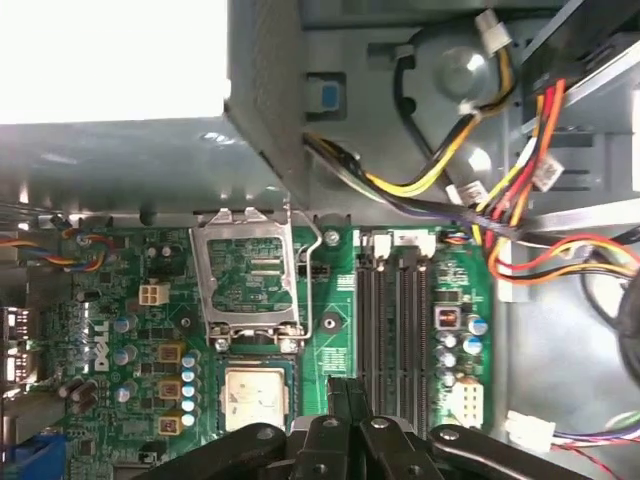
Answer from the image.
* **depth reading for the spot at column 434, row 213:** 19.1 centimetres
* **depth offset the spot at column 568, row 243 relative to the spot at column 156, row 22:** 11.5 centimetres
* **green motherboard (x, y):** column 340, row 340
